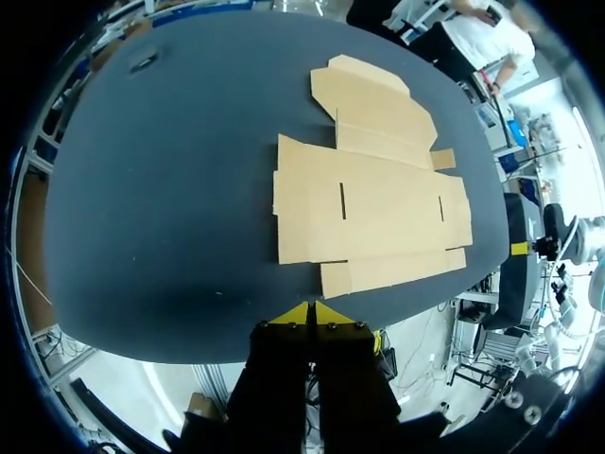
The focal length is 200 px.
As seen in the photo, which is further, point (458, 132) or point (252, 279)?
point (458, 132)

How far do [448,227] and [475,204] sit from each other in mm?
154

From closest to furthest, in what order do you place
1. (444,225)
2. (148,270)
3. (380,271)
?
(148,270) < (380,271) < (444,225)

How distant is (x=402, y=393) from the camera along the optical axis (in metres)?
1.112

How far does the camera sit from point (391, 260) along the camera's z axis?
24.5 centimetres

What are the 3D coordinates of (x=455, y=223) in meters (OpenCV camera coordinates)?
(0.265, -0.019, 0.299)

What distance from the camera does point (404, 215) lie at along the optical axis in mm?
260

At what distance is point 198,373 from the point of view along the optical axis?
71.6cm

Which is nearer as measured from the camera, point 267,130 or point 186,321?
point 186,321

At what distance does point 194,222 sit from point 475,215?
52.0 cm

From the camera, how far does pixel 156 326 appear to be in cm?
15.2

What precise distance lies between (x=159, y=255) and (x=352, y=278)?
0.218 m

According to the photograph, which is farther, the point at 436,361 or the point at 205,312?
the point at 436,361

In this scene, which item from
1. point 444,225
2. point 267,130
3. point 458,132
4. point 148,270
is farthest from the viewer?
point 458,132

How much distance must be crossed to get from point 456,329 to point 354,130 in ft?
5.774

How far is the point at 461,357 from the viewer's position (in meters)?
1.072

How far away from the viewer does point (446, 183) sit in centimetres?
30.4

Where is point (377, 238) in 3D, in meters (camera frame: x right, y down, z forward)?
(0.083, 0.006, 0.242)

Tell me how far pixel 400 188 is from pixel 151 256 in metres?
0.329

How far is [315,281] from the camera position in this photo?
213 millimetres

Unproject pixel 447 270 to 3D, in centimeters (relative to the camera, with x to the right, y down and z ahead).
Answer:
(23.0, 6.3, 27.6)

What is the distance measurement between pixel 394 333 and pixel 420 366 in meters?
0.548

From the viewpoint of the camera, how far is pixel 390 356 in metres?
1.019
